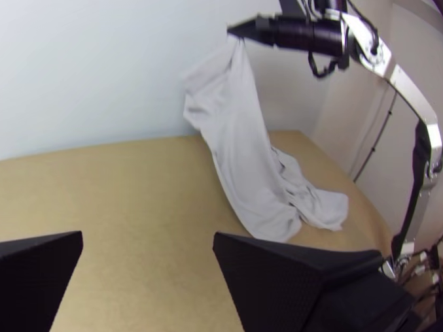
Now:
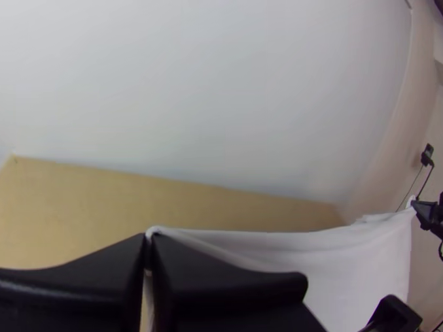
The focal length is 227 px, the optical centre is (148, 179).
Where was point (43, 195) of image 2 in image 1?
[27, 188]
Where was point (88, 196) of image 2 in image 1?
[65, 177]
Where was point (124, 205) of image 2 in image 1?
[97, 175]
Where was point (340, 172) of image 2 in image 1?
[300, 100]
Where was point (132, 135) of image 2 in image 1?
[89, 113]
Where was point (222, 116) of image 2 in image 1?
[165, 74]
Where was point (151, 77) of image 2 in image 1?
[91, 58]
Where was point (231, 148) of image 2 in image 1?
[182, 100]
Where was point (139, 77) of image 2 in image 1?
[81, 62]
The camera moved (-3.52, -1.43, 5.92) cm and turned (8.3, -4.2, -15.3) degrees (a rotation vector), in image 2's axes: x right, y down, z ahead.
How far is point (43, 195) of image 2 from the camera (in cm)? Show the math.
Same point in image 1: (27, 188)
Lens distortion: too large to triangulate
Depth by eye ≈ 45.6 cm
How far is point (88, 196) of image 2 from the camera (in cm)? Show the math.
Same point in image 1: (65, 177)
Lens distortion: small
Corrected for the turn = (65, 177) rotated by (-8.3, 4.2, 15.3) degrees = (82, 190)
Shift in x = 82 - 88 = -6 px, too small to triangulate
Depth by eye ≈ 48.9 cm
